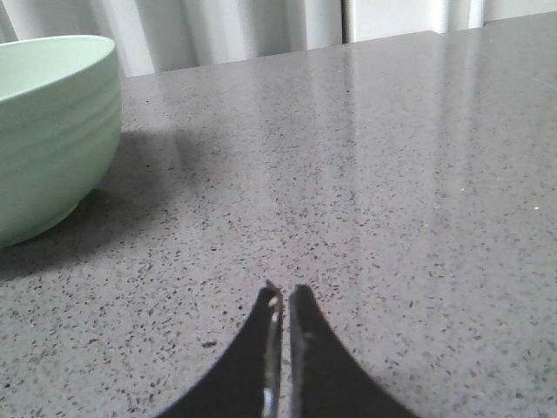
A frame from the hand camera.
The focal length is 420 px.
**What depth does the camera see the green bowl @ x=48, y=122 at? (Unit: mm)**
213 mm

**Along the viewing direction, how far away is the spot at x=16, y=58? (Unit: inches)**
13.3 in

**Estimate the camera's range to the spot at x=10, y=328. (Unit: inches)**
8.2 in

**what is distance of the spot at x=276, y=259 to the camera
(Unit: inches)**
8.9 in

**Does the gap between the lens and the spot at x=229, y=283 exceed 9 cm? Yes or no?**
yes

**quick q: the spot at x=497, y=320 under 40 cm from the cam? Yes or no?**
yes

